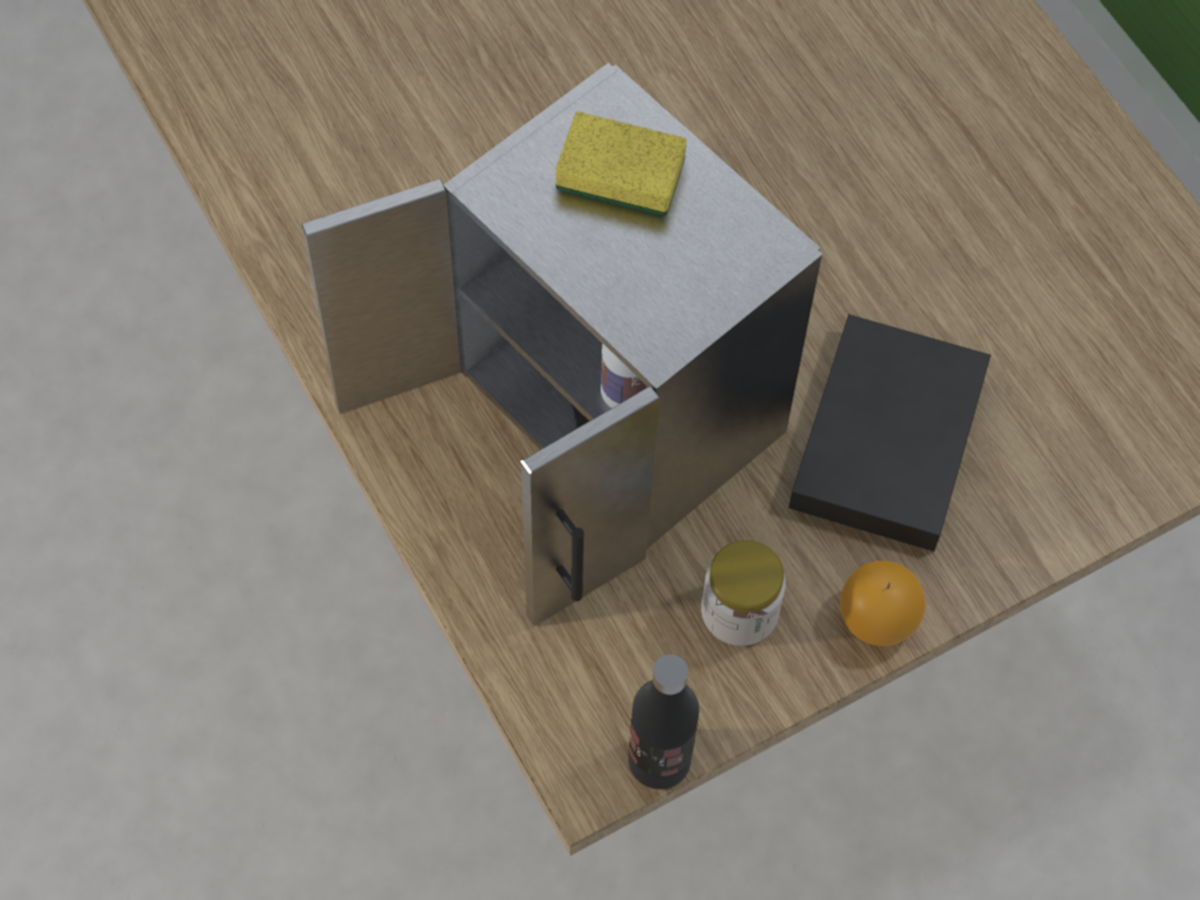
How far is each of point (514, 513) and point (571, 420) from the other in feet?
0.376

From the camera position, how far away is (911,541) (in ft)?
7.202

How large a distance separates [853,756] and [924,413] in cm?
97.2

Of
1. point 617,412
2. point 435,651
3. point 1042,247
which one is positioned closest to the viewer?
point 617,412

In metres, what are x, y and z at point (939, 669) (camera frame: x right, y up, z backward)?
(0.481, -0.311, -3.140)

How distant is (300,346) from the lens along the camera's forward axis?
229.3 centimetres

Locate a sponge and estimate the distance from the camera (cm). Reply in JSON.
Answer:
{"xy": [620, 163], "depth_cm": 195.6}

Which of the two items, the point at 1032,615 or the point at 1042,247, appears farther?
the point at 1032,615

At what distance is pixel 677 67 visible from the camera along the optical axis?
8.073 feet

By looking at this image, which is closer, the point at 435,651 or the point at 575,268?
the point at 575,268

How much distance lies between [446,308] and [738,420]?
11.99 inches

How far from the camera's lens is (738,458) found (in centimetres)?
220.3

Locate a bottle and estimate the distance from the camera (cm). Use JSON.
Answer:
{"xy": [663, 726], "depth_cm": 194.8}

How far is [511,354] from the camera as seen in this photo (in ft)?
7.479

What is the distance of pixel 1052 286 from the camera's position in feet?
7.680

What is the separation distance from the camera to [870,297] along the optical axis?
2.331 metres

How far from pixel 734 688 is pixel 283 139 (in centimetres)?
78.8

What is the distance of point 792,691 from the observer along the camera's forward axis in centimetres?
213.1

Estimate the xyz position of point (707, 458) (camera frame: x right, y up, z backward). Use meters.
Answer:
(0.103, -0.008, -2.130)
